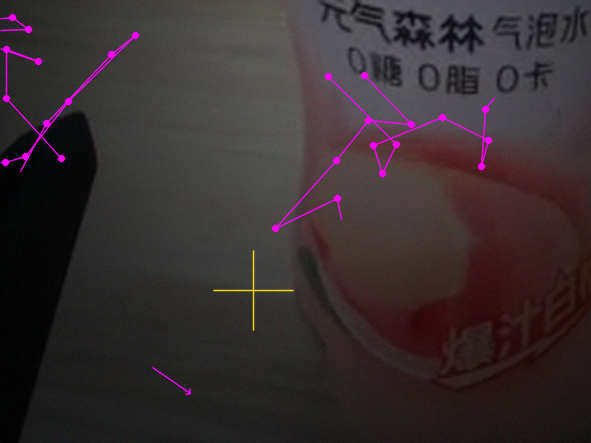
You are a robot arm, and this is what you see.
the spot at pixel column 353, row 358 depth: 6.1 in
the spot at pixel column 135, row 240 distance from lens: 9.6 in
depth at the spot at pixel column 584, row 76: 4.3 in
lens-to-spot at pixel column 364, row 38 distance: 4.3 in
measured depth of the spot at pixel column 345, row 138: 4.9 in
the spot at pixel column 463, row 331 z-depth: 5.5 in
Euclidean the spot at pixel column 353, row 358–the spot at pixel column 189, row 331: 2.9 in
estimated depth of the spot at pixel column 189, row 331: 8.6 in
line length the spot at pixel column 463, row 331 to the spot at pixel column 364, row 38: 2.2 in
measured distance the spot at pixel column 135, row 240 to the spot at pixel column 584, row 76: 6.3 in
